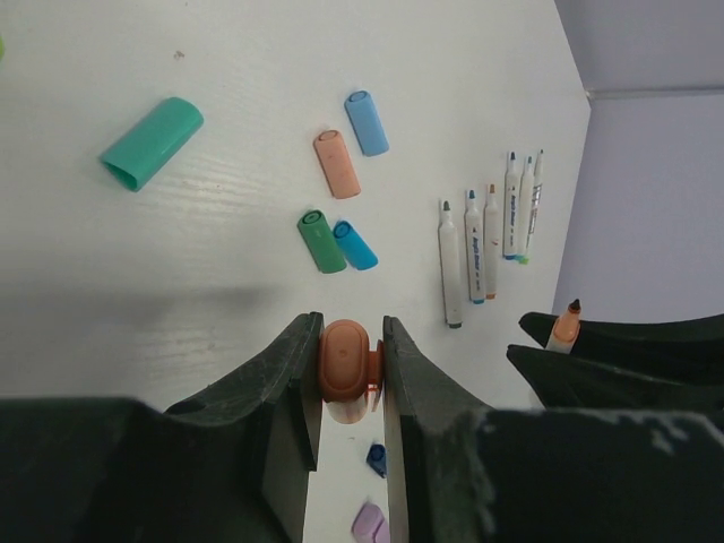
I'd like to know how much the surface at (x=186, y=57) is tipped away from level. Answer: Approx. 0°.
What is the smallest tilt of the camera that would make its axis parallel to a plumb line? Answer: Approx. 57°.
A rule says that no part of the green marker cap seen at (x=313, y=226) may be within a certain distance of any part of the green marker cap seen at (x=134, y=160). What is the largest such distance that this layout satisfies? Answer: Approx. 7 cm.
